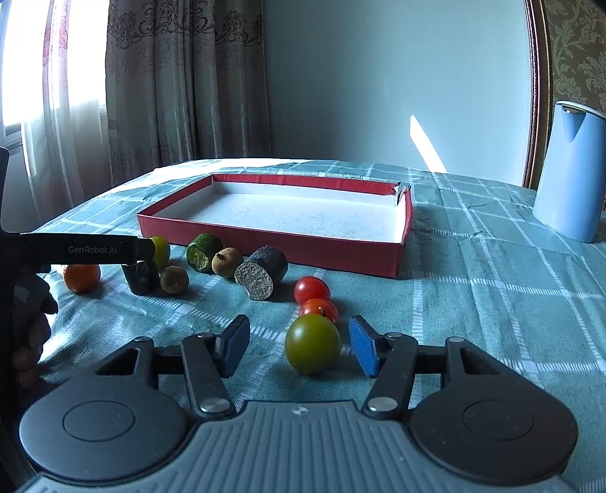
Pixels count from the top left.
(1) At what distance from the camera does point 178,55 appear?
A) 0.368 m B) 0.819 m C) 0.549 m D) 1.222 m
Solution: B) 0.819 m
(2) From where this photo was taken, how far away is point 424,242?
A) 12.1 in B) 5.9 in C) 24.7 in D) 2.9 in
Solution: A) 12.1 in
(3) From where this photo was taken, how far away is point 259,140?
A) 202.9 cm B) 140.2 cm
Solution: B) 140.2 cm
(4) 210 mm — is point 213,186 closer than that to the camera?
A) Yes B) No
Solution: B) No
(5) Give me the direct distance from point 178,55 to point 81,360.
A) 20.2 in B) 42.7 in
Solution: B) 42.7 in
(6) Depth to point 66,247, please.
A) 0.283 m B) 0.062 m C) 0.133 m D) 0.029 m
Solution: C) 0.133 m
